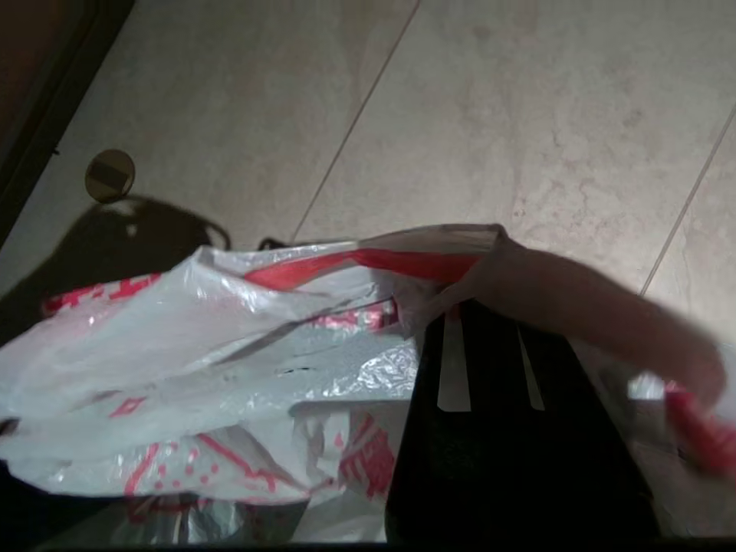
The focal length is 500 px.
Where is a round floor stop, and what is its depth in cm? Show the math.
Location: (110, 174)
Edges: (110, 149), (110, 203)
Apparent size = 203 - 149 = 54 px
Actual size ~ 5.9 cm
Depth = focal length * actual size / apparent size = 500 * 5.9 / 54 = 54.6 cm
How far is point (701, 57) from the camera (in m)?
0.417
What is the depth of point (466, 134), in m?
0.450
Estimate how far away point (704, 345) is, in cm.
39.7
